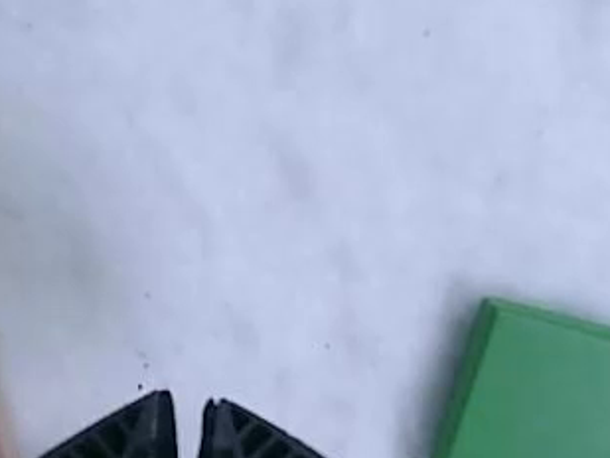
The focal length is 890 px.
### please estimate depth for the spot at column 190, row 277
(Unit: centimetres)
15.0

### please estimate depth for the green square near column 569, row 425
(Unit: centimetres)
14.8

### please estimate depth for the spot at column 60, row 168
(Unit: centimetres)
14.6

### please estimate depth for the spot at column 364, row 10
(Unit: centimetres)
14.4

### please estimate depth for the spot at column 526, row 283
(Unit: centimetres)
15.2

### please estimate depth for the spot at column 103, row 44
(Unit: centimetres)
14.3

